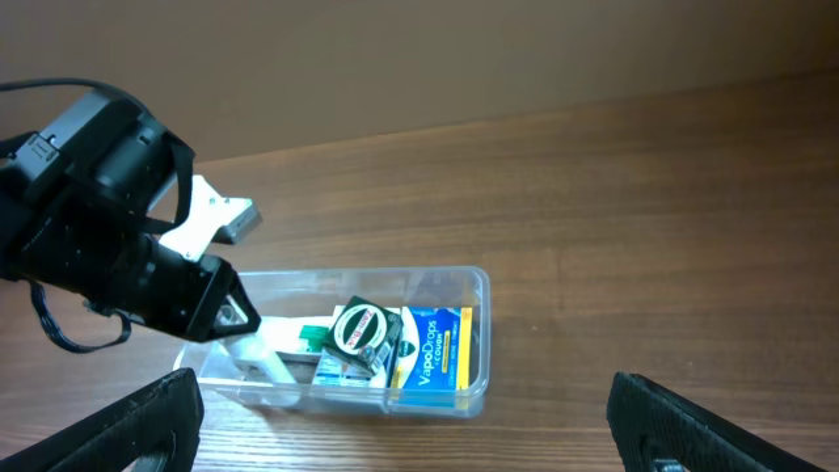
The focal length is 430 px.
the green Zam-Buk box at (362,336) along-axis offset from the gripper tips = 28 cm
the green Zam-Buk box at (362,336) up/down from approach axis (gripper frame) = down 20 cm
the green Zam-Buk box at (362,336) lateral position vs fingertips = left 6 cm
